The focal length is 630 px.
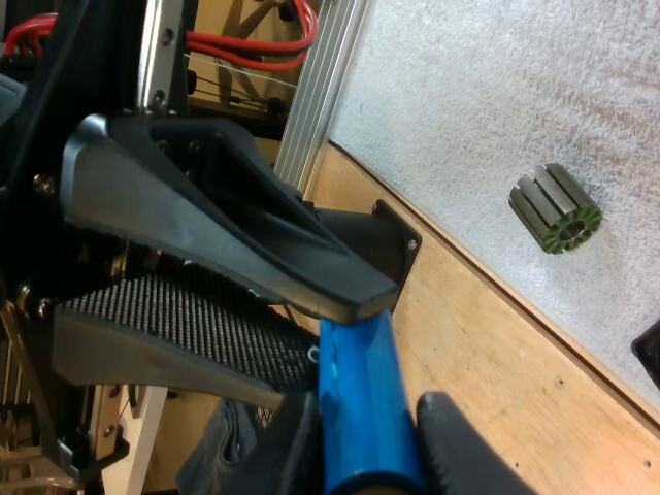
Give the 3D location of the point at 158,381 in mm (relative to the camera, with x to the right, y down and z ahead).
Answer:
(-44, 31, 156)

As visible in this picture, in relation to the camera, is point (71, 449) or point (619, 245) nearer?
point (71, 449)

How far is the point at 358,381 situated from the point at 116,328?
0.240ft

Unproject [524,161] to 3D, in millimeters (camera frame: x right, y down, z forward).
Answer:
(129, -67, 437)

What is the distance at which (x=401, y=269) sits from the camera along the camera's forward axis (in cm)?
54.4

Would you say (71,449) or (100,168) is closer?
(100,168)

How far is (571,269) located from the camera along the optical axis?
0.397 metres

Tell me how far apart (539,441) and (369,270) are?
31.1 cm

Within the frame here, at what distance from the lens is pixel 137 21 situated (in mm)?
159

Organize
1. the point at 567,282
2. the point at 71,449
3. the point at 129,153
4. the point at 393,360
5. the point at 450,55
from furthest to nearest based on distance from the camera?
the point at 450,55
the point at 567,282
the point at 71,449
the point at 129,153
the point at 393,360

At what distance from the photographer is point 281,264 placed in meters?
0.138

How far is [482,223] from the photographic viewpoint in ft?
1.538

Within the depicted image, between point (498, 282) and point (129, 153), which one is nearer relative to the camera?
point (129, 153)

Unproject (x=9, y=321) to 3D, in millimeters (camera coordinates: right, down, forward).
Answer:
(-86, 17, 167)

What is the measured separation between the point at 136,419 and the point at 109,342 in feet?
3.927

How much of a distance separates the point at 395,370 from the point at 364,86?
0.546m

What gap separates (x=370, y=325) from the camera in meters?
0.133

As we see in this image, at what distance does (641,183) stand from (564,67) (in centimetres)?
10.1

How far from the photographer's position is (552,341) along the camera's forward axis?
16.10 inches

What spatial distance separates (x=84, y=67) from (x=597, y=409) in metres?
0.337

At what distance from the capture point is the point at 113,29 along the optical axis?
0.157 metres

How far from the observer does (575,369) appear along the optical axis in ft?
1.276

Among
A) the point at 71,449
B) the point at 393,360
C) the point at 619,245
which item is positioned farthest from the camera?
the point at 619,245
